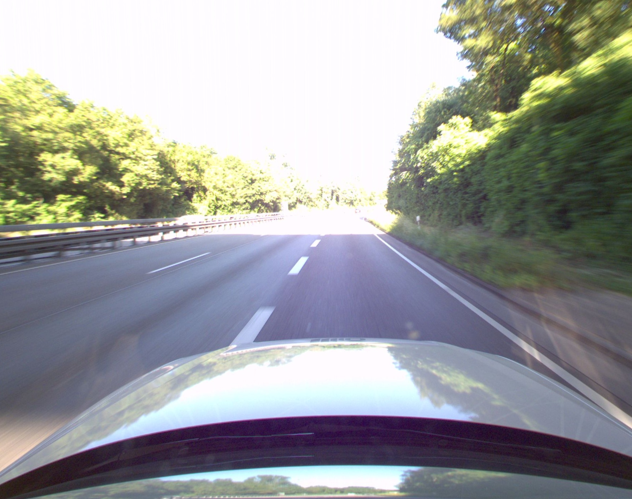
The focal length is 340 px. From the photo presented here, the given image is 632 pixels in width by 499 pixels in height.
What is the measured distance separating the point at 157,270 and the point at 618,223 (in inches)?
428

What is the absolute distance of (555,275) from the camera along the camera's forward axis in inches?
245

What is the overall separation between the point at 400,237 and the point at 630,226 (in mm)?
10441

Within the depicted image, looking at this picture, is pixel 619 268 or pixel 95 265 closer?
pixel 619 268

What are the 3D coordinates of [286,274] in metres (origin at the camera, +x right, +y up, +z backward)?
(-0.69, -0.55, -8.43)

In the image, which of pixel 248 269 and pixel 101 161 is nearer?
pixel 248 269

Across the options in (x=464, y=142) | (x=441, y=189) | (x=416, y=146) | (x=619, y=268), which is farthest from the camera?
(x=416, y=146)

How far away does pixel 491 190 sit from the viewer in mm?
13709

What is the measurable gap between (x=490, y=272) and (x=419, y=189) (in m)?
21.9

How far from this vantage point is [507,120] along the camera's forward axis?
41.9 ft

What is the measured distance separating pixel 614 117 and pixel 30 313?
10.8 meters

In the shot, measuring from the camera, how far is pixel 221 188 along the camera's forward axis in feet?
231

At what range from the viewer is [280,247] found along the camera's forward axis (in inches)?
558

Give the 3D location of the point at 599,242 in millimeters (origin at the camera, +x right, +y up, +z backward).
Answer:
(6274, 171, -7309)

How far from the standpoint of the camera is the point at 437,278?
753 cm

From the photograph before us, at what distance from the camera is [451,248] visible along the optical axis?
9.06 meters

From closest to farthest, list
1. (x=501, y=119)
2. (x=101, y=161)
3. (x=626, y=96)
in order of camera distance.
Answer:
(x=626, y=96) → (x=501, y=119) → (x=101, y=161)

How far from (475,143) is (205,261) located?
1282 centimetres

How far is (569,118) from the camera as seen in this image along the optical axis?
10.1 metres

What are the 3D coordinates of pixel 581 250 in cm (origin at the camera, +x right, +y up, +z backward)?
(625, -2, -781)

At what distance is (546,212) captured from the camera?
9761 mm

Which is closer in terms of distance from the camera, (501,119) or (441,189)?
(501,119)

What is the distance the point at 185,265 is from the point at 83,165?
33.5 meters
